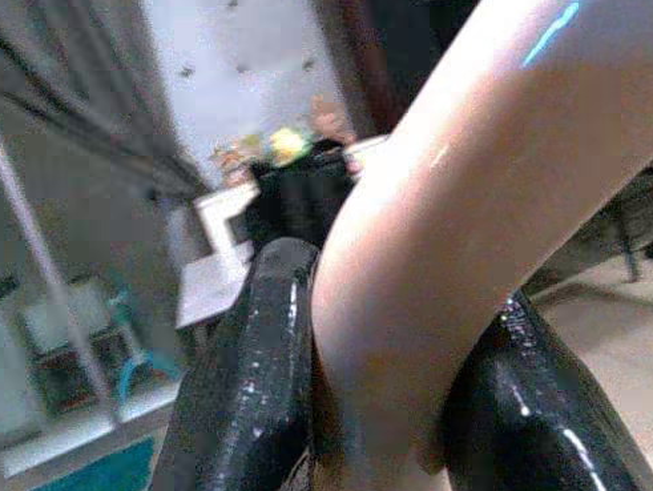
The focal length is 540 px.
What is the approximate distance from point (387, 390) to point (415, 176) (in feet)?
0.09

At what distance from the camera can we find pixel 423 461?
0.07 m

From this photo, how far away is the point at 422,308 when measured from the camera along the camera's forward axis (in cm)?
6.1

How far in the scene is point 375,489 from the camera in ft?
0.25

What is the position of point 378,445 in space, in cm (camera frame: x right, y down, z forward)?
(0.7, 2.6, 7.1)

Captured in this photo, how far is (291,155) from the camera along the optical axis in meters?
0.92

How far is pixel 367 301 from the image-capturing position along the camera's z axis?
0.206 ft

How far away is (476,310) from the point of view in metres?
0.06

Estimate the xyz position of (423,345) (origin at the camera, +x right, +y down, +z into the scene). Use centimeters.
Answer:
(1.1, 1.1, 6.3)

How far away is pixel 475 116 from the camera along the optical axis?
5.7 centimetres

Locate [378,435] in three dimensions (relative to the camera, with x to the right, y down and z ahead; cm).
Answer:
(0.7, 2.4, 7.0)

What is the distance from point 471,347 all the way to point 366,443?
0.74 inches

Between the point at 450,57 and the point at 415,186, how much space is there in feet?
0.05

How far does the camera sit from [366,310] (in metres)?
0.06

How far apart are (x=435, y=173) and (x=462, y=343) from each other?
0.02 metres

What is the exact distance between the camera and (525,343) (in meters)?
0.07

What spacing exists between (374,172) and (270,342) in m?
0.02
